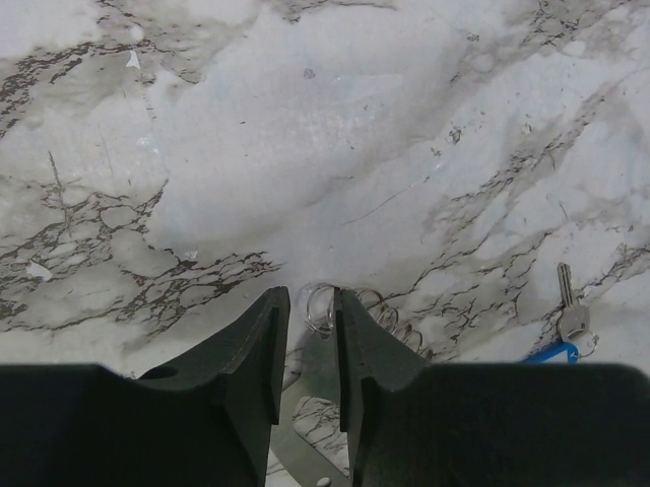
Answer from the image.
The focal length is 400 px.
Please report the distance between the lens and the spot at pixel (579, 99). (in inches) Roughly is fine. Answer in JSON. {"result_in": 8}
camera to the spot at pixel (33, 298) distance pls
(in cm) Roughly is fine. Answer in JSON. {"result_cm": 15}
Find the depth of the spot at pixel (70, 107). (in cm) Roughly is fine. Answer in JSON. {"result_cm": 14}
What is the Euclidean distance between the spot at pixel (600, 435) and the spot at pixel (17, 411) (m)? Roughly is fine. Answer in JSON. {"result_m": 0.05}
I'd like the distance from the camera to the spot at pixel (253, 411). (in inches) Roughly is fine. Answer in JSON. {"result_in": 4}
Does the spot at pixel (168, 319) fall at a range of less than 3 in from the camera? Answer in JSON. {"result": false}
